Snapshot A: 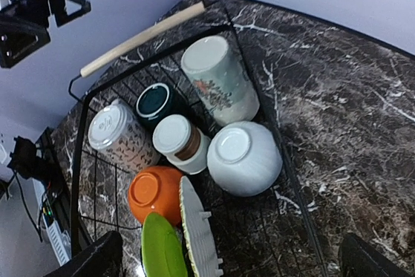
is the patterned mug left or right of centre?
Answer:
left
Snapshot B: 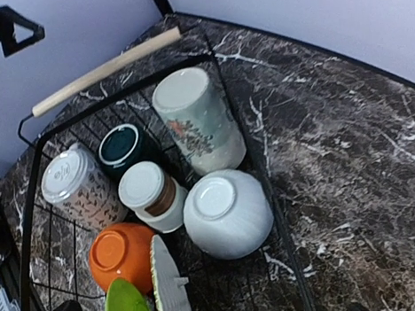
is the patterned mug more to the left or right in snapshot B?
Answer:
left
